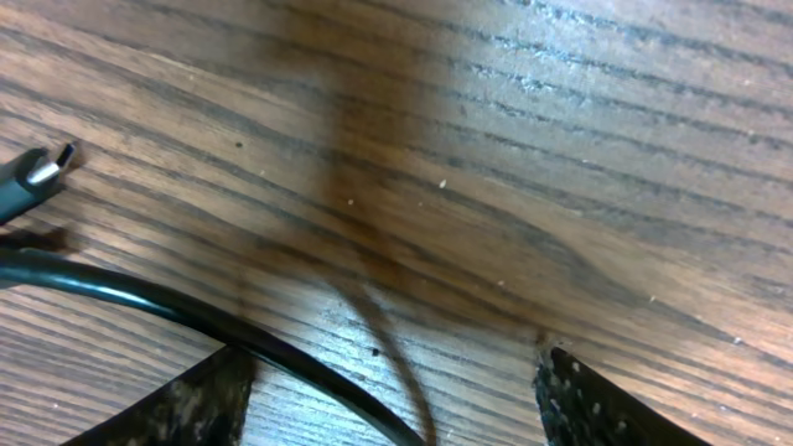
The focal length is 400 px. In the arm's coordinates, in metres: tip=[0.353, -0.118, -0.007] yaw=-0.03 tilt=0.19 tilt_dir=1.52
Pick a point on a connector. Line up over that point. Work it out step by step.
Connector: pixel (31, 172)
Going straight down, the gripper lands at: (393, 364)
Gap right in the image ~ -0.069 m
Gap up in the image ~ 0.046 m
Image right, in the arm's axes = (cos(yaw), sin(yaw)) = (cos(-0.03), sin(-0.03)) = (1.000, -0.030)
Image up, in the arm's axes = (-sin(yaw), cos(yaw)) = (0.030, 1.000)
Move = gap right * image right + gap up * image up = -0.069 * (1.000, -0.030) + 0.046 * (0.030, 1.000) = (-0.068, 0.048) m
New position = tip + move = (0.353, -0.118) + (-0.068, 0.048) = (0.285, -0.070) m
Length of the move = sqrt((-0.068)**2 + 0.048**2) = 0.083 m
Already lined up (within 0.02 m)? 0.083 >= 0.02, so no
